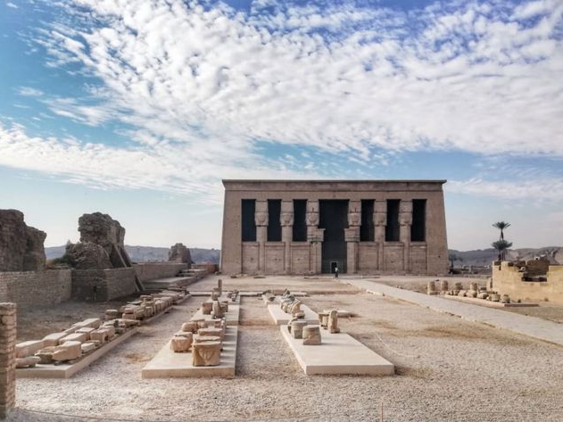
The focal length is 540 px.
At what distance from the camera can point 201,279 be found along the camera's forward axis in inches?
1467

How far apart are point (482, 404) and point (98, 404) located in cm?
513

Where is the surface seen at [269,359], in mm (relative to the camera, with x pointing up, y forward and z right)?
(-2777, 10117, -216)

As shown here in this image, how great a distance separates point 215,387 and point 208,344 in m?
1.22

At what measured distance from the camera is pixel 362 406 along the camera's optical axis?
7.21 meters

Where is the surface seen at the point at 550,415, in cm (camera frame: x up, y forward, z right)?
(-259, 688, 341)

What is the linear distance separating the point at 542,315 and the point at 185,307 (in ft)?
39.6

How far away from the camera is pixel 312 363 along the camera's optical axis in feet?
30.0

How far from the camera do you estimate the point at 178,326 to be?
14655mm

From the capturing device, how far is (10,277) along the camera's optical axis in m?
15.7

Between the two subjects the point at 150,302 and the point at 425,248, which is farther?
the point at 425,248

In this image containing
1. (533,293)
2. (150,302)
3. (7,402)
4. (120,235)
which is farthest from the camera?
(120,235)

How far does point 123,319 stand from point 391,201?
122ft

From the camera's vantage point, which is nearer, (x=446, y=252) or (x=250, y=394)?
(x=250, y=394)

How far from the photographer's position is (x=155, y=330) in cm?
1400

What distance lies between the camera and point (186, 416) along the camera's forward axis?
6776 mm

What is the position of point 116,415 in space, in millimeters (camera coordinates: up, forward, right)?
(-2556, 6798, -2064)

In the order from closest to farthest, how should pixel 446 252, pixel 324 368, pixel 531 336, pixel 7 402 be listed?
pixel 7 402, pixel 324 368, pixel 531 336, pixel 446 252

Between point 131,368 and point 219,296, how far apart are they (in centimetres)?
1302

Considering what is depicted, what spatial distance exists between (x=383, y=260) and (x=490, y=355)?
35594mm

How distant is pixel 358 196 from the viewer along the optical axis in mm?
45953

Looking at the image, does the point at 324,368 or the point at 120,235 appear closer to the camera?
the point at 324,368

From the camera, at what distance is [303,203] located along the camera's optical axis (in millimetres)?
48464
